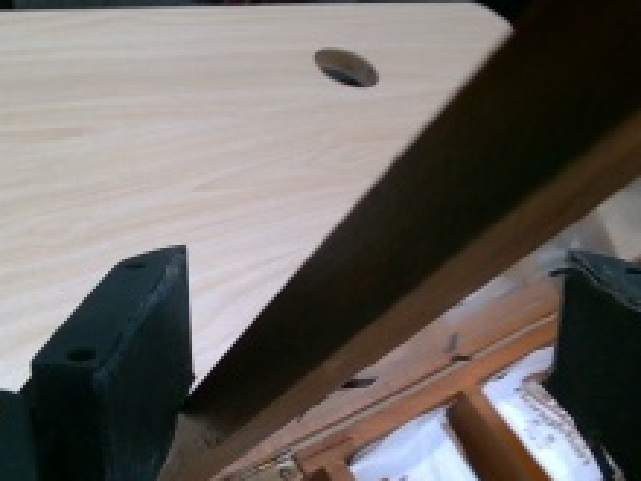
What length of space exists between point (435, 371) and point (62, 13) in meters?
0.324

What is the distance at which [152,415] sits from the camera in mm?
84

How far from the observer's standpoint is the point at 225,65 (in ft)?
1.363

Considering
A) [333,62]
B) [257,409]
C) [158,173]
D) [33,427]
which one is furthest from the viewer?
[333,62]

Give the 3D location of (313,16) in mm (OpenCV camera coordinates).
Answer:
(-6, -177, 505)

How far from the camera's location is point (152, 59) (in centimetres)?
39.2

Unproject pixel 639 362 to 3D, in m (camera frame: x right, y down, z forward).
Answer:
(0.034, 0.013, 0.067)

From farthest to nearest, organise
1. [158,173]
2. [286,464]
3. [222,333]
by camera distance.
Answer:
[158,173] > [222,333] > [286,464]

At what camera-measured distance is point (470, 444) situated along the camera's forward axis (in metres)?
0.221

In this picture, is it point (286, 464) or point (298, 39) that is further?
point (298, 39)

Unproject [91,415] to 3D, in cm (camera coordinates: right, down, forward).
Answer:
(-2.6, 2.0, 7.0)

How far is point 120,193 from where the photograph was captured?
30.7 cm

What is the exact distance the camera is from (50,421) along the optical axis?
0.072 meters

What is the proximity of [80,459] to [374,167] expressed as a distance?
0.330 meters

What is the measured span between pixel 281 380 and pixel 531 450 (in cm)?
17.1

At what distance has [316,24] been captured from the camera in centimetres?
49.6

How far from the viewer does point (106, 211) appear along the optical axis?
0.972 ft

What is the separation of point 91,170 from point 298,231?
0.349 feet

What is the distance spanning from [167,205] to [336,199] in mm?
96

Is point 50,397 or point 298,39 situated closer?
point 50,397

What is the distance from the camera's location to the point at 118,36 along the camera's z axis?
398 millimetres

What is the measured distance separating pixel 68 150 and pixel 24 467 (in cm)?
28.1

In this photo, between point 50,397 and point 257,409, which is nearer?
point 50,397
